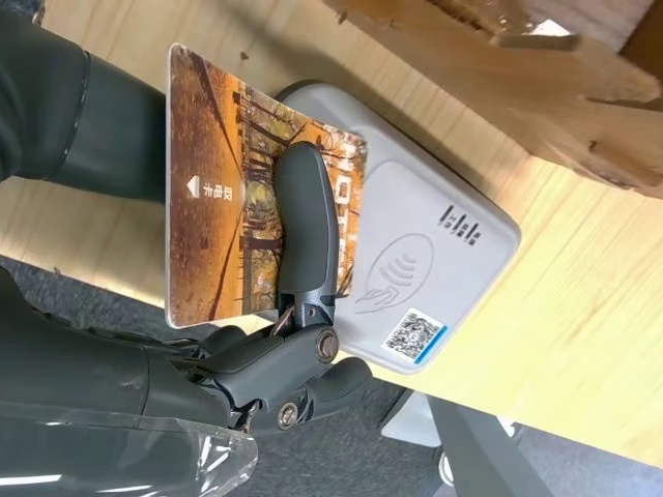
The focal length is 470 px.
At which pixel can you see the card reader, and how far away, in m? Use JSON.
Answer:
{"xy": [416, 270], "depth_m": 0.220}

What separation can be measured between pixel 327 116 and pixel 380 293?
8.5 cm

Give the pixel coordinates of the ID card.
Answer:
[257, 222]

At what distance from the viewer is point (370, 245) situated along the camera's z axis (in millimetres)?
206

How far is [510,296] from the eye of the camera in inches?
11.05

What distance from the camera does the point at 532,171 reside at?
252 millimetres

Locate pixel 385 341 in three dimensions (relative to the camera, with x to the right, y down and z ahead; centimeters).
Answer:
(2.6, 4.5, 22.9)

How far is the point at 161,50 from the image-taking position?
0.176 m

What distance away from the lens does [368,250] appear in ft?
0.678

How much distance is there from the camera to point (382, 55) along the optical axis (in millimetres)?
203

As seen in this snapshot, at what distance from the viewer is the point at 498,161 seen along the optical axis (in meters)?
0.243

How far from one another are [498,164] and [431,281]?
0.073m

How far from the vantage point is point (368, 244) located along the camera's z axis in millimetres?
206

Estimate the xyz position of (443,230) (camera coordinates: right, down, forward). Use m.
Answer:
(0.051, -0.008, 0.217)
